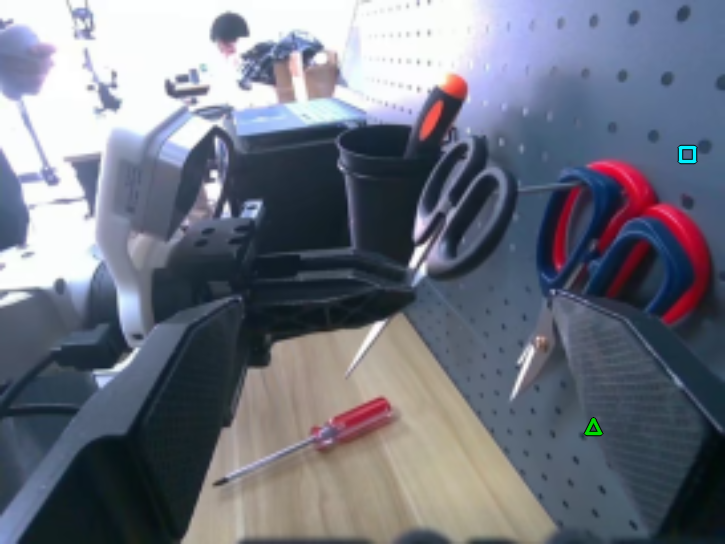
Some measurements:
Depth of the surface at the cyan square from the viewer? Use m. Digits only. 0.184
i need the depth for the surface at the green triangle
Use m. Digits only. 0.089
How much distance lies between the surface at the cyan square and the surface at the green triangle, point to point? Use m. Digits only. 0.154
